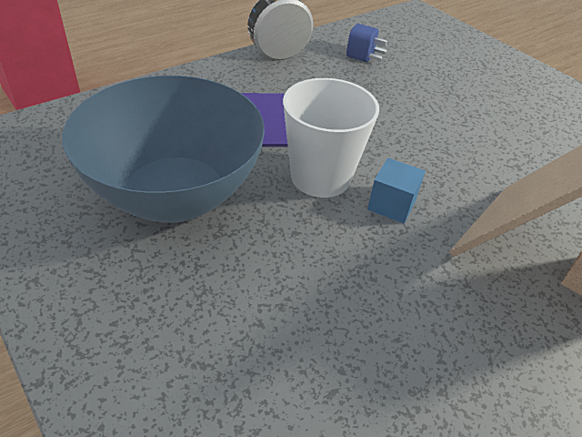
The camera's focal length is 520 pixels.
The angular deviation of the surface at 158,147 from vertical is 40°.
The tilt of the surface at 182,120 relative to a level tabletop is 58°.
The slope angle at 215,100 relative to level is 73°.
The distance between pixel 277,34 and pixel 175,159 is 253mm.
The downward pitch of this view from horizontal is 45°.
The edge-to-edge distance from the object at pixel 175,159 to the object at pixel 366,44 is 269mm.
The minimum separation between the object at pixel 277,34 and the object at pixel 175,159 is 185mm.
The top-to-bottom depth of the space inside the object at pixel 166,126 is 74mm.
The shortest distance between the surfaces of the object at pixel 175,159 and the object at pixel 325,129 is 21mm.
